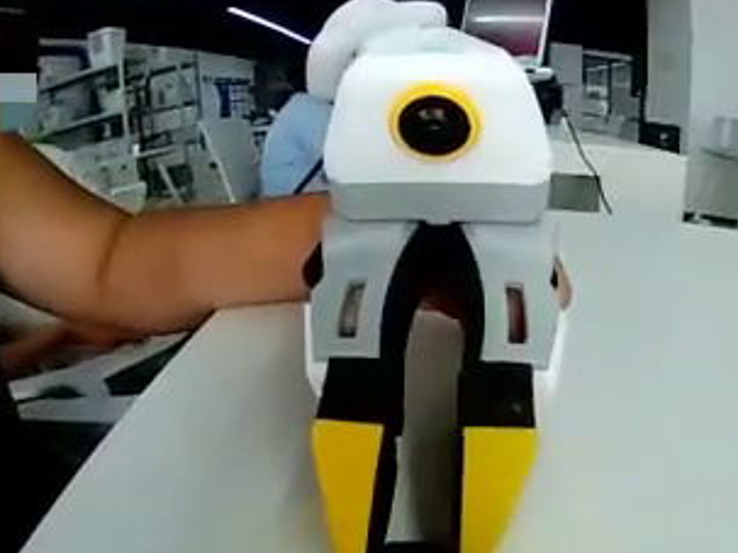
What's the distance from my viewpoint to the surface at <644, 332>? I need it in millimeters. Approx. 275 millimeters.
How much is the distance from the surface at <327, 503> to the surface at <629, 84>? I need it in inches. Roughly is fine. Approx. 243 inches.
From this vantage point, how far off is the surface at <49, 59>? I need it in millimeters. Approx. 4257 millimeters.
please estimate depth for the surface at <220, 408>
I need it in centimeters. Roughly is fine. Approx. 23 centimeters.
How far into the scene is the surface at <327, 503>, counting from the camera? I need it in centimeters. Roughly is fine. Approx. 13 centimeters.
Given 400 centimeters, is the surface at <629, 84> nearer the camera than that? Nope.
